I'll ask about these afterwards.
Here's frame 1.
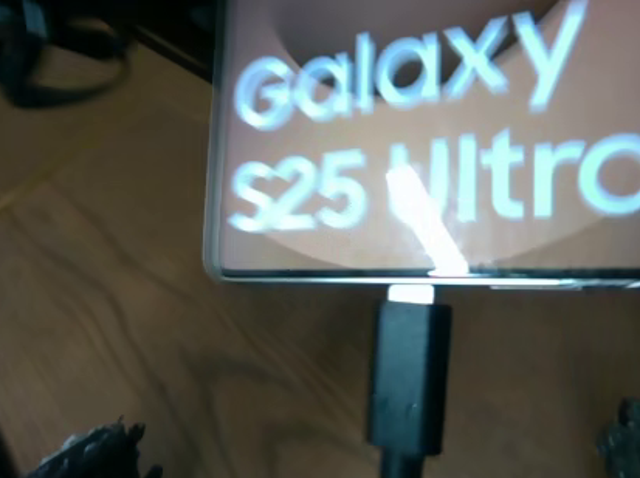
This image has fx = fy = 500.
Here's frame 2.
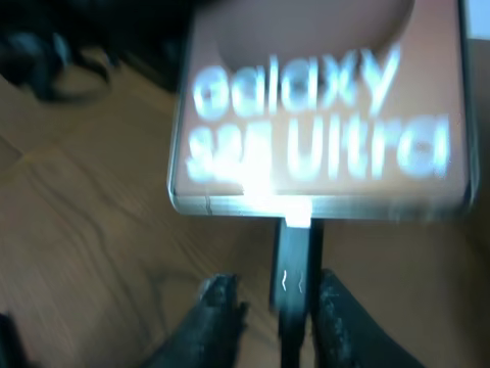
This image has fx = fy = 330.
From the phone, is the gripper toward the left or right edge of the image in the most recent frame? left
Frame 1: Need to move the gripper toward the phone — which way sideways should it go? right
